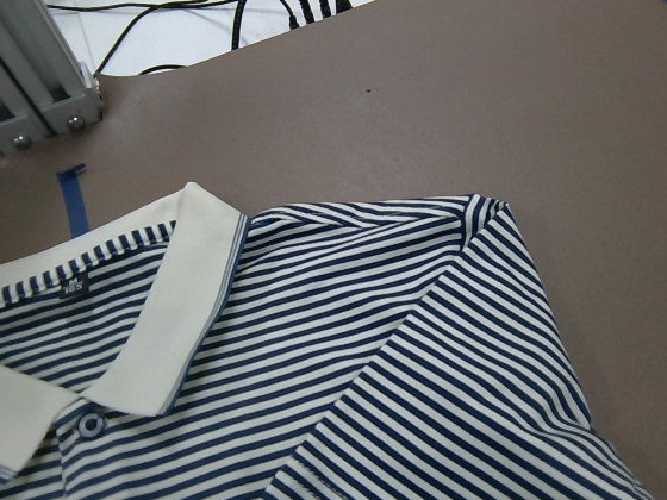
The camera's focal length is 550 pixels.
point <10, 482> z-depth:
9 inches
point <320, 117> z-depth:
13 inches
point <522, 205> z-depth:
12 inches
